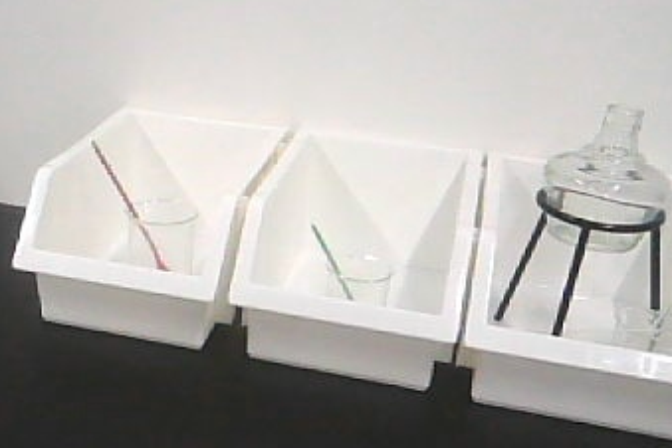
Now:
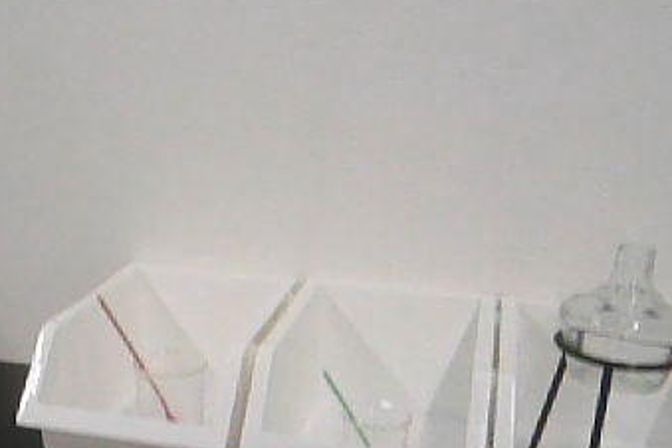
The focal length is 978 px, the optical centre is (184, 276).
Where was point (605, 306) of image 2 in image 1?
[589, 166]
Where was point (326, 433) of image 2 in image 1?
[311, 284]
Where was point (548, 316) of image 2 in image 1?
[531, 173]
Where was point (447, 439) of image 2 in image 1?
[425, 292]
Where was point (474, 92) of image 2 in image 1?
out of view
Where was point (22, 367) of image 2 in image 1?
[16, 210]
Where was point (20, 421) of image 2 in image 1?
[16, 264]
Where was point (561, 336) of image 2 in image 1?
[544, 194]
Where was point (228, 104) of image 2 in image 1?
out of view
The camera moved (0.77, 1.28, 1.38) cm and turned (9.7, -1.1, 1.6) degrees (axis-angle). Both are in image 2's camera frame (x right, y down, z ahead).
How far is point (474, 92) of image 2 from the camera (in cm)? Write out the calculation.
Same point in image 1: out of view, so can't triangulate
Depth by eye ≈ 74.7 cm
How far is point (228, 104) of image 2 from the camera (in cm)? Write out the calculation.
Same point in image 1: out of view, so can't triangulate
Depth by eye ≈ 80.6 cm
